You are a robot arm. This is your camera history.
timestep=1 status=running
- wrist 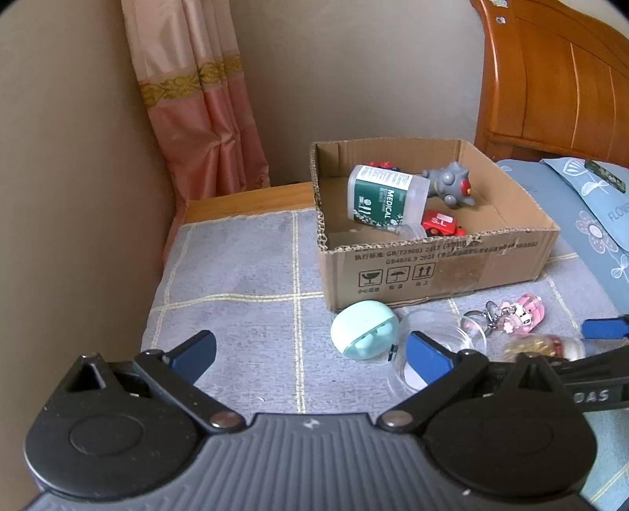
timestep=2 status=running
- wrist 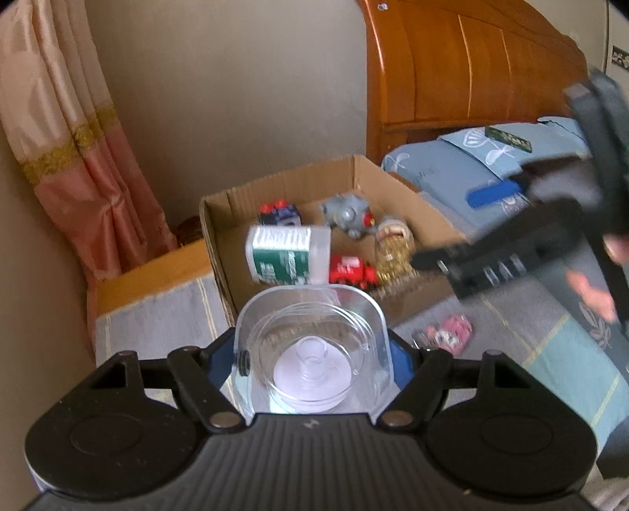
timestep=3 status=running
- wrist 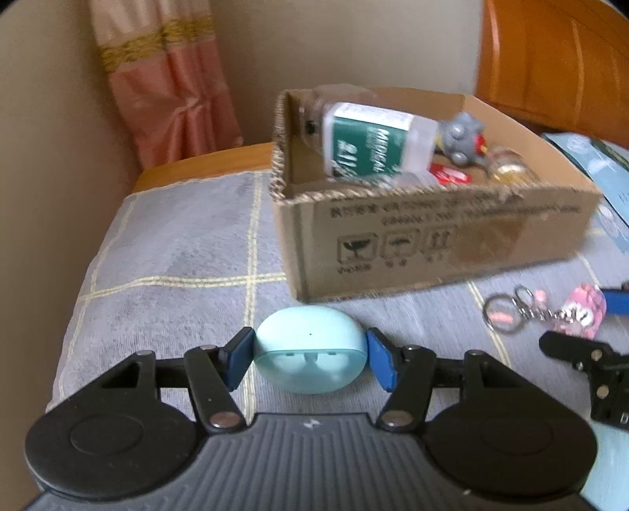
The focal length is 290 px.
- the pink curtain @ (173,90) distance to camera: 44.6 centimeters
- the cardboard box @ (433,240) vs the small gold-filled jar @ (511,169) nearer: The cardboard box
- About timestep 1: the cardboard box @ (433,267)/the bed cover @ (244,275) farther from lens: The bed cover
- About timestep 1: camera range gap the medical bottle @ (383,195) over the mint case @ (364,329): 5.3 centimeters
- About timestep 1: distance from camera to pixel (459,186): 31.9 centimeters
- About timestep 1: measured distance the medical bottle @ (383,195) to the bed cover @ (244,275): 17.0 centimeters
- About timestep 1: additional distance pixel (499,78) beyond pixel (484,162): 20.3 centimeters
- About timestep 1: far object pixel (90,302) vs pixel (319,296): Pixel (90,302)
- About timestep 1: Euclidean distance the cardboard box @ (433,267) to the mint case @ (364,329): 8.0 centimeters
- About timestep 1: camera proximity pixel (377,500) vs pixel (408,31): Pixel (377,500)
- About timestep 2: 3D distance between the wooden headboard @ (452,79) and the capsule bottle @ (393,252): 80.3 centimeters
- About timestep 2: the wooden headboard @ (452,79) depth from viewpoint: 72.2 centimeters
